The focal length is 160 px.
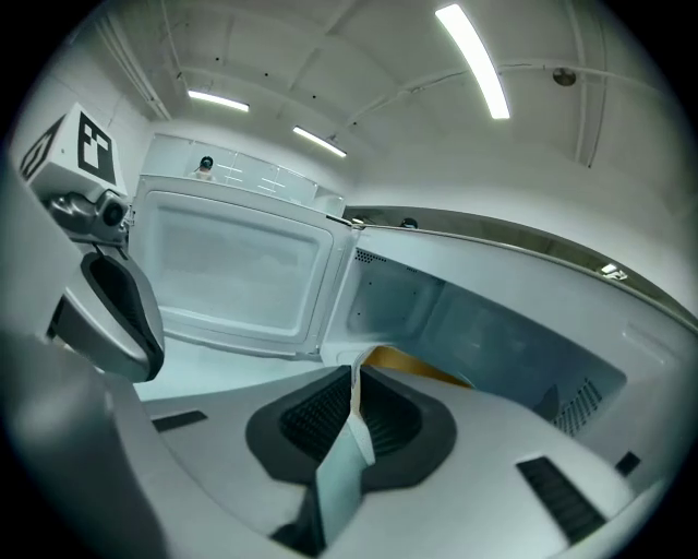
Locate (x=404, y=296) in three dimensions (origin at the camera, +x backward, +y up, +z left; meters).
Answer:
(-0.341, -0.031, -0.112)

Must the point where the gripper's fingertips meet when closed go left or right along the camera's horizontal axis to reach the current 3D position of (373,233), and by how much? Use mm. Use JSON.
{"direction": "right", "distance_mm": 35}

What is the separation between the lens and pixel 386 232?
178 millimetres

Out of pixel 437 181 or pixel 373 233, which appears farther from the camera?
pixel 437 181

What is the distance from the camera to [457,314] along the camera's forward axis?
1.110ft

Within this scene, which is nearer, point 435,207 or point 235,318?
point 235,318

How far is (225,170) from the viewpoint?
9.209 ft

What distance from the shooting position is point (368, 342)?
0.320m

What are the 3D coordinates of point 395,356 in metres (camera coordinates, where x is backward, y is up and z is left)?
(-0.237, -0.115, -0.067)

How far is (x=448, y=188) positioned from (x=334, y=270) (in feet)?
10.700

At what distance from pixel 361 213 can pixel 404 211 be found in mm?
2261

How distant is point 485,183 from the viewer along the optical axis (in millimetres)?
1946

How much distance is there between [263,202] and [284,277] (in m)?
0.109

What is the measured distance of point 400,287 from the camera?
12.75 inches

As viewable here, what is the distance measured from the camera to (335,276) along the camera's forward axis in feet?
0.821

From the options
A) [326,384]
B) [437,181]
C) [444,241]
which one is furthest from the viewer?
[437,181]

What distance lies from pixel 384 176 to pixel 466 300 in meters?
4.318

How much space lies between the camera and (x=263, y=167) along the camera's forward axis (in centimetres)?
322.5

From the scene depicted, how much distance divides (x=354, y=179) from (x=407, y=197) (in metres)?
2.129

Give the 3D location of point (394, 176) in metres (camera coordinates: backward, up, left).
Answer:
(-3.427, 2.485, -1.005)

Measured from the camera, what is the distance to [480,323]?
0.945 feet

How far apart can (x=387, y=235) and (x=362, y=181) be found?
501.6 centimetres

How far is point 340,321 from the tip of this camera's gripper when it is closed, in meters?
0.171

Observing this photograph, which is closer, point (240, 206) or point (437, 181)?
point (240, 206)

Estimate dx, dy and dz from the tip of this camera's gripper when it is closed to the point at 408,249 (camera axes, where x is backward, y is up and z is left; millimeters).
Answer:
(-39, 83, -59)

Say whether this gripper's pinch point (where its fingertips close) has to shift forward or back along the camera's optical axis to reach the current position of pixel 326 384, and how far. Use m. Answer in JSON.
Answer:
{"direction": "back", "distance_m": 0.029}

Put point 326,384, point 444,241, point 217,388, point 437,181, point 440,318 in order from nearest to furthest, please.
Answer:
point 326,384, point 444,241, point 217,388, point 440,318, point 437,181
